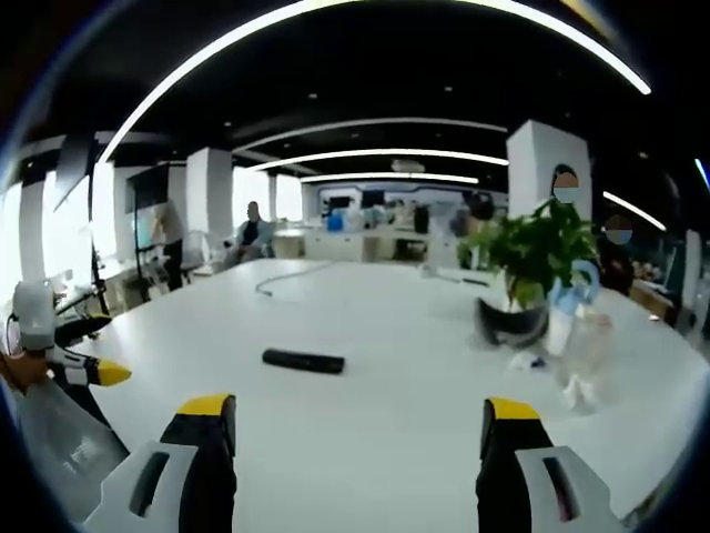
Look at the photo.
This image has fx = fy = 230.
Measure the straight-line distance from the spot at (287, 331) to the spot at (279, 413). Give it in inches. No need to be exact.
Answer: About 10 in.
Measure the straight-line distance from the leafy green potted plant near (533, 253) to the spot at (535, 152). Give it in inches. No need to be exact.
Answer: About 111 in.
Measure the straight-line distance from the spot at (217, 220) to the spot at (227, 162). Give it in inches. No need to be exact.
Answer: About 48 in.
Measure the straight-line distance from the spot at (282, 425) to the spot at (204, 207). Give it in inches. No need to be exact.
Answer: About 176 in.
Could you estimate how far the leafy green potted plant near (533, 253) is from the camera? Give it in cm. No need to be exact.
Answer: Estimated at 37 cm.
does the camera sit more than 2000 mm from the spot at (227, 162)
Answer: Yes.
